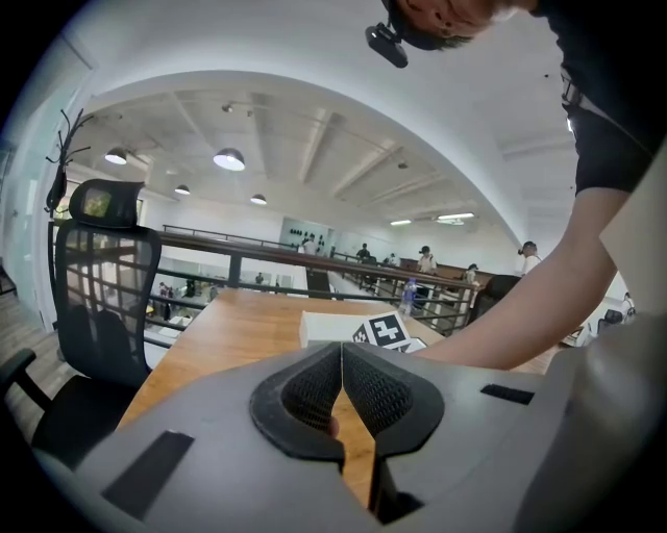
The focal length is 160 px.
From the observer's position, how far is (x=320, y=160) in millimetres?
4145

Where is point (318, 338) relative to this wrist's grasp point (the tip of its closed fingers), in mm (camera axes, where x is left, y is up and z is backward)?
(53, -130, -256)

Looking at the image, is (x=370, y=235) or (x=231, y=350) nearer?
(x=231, y=350)

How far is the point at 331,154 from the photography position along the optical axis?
3802 millimetres

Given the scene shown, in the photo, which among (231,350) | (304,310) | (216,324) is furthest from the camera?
(304,310)

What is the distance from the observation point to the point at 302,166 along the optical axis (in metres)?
4.524

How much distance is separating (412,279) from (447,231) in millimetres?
5567

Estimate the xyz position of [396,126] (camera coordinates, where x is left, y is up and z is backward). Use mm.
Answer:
(-490, 1135, -990)

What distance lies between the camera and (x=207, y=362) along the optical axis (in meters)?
0.256

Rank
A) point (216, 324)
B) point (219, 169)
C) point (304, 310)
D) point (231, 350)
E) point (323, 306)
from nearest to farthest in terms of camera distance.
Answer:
point (231, 350)
point (216, 324)
point (304, 310)
point (323, 306)
point (219, 169)

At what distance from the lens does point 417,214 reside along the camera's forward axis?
16.887ft

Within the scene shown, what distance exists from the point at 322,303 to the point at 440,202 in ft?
17.463

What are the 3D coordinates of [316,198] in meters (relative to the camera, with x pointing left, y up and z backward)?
(0.761, 2.521, -5.637)

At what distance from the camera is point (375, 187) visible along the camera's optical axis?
4.870 metres

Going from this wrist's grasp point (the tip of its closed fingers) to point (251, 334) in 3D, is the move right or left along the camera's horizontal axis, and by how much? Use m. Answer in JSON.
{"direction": "left", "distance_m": 0.258}

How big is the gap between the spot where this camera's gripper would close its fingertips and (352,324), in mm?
402

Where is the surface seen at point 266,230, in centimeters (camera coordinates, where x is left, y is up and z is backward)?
(262.5, 129.2, -552.8)

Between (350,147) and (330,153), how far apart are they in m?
0.640

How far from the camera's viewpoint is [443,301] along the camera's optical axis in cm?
144.2

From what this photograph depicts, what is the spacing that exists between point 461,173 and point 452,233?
4384mm

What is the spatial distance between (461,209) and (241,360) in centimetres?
564.4

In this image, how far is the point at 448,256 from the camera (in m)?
4.806

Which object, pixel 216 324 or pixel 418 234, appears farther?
pixel 418 234

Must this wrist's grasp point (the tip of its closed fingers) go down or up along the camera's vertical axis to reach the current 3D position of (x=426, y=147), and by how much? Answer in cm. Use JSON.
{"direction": "up", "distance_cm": 113.0}

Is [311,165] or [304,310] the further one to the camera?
[311,165]

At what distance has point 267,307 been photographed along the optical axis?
0.611 metres

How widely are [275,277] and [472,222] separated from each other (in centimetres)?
705.0
